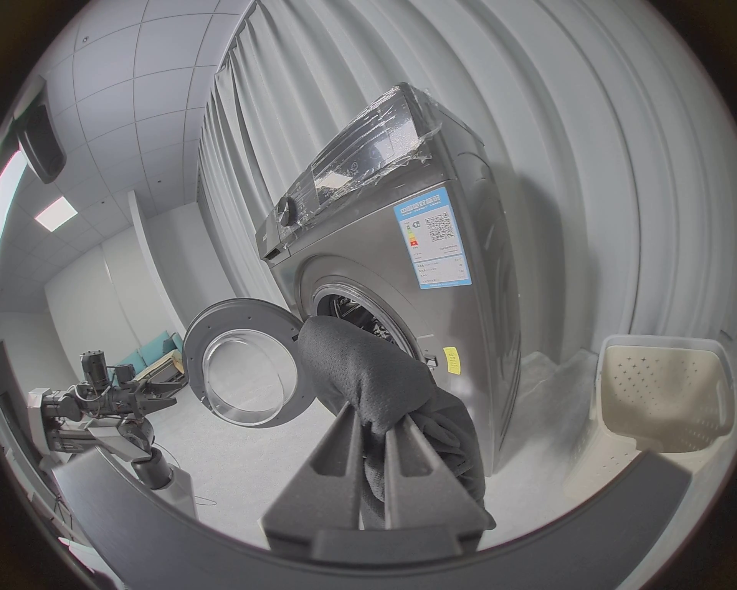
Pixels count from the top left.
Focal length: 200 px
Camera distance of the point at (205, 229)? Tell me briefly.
About 328 centimetres.
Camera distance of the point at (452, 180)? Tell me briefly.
About 18 centimetres.
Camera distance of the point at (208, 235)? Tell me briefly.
About 331 centimetres.
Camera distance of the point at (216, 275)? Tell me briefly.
About 339 centimetres.
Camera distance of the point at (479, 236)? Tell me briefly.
About 21 centimetres.
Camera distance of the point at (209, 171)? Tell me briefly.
About 150 centimetres.
